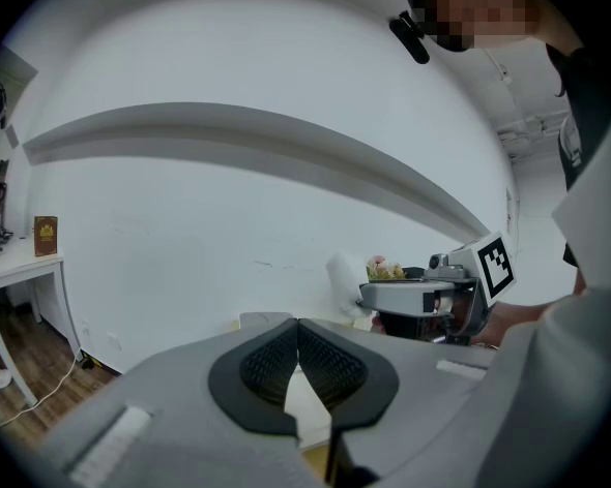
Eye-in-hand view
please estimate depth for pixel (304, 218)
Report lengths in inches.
26.0 in.
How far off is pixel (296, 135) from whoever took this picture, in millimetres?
558 mm.
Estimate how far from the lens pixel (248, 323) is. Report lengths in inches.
18.3 in.
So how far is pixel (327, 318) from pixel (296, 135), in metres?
0.832 m.
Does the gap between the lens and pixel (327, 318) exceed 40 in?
No.
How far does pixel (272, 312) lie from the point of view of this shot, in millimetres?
562 mm.
